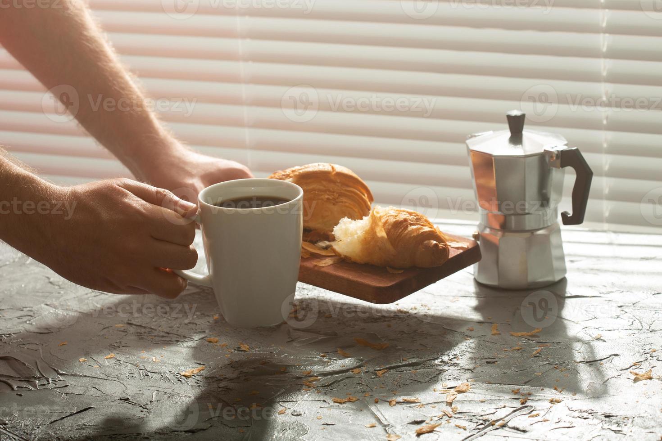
Jaw opening for the aluminum moka pot body @ column 523, row 204? Tell me briefly.
Answer: 3.8 inches, roughly.
Planning a pinch grasp: is the white ceramic mug @ column 250, row 250 narrower than the 9 inches finger gap?
Answer: Yes.
How far is it from the croissant @ column 392, row 239 over to the white ceramic mug @ column 250, row 250? Tell me briefly.
Answer: Best guess: 5.6 inches.
How far is the wooden cutting board @ column 382, row 278 from me, looking through this camera? Tell me briefly.
Answer: Maybe 33.5 inches.
